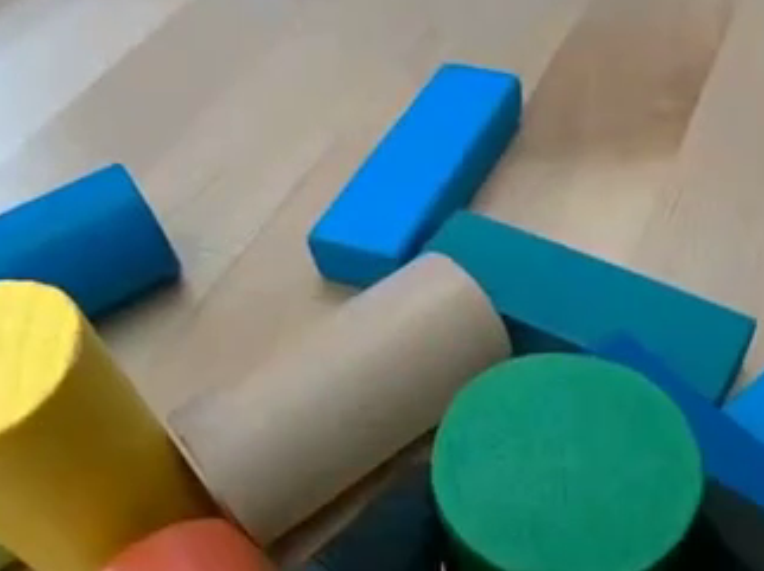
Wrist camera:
1. Sorting the plain wood cylinder at (349, 394) and the yellow cylinder at (3, 408) by pixel x in ascending order, which comes first, the yellow cylinder at (3, 408) or the plain wood cylinder at (349, 394)?
A) the yellow cylinder B) the plain wood cylinder
A
2. Which direction, left or right, should a viewer glance to move from the plain wood cylinder at (349, 394) over to the yellow cylinder at (3, 408) in this picture?
A) right B) left
B
